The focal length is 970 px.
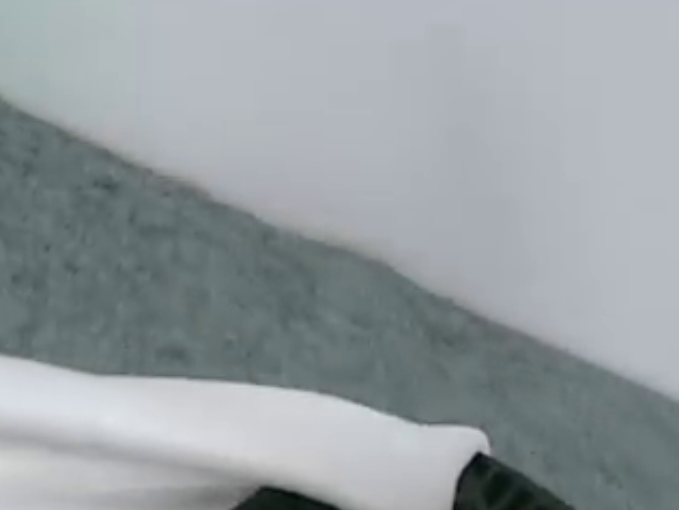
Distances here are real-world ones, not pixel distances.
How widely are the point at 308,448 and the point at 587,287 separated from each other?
0.384 metres

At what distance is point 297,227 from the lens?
1.603 ft

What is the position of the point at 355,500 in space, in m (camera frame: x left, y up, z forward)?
(-0.002, -0.030, 0.120)

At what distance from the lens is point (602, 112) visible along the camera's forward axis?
16.34 inches

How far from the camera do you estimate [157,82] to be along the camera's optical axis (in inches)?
17.60

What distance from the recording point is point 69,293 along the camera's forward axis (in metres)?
0.413

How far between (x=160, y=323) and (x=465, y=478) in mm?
314

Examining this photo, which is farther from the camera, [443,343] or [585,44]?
[443,343]

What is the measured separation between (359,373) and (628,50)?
0.186m

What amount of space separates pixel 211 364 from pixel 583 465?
0.626 ft

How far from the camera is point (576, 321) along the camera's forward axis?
504 mm

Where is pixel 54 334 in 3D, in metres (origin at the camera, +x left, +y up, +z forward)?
(0.109, -0.031, 0.398)

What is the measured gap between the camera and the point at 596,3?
1.253 ft

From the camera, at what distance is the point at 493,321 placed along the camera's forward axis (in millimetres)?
506

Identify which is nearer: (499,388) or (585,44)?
(585,44)

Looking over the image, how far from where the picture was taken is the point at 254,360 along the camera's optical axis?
42.8 centimetres

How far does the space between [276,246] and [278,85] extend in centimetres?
8.1

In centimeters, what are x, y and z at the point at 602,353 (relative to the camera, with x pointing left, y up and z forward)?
(-14.3, -5.4, 51.6)

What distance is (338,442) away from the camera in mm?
125

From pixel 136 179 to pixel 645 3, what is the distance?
9.47 inches
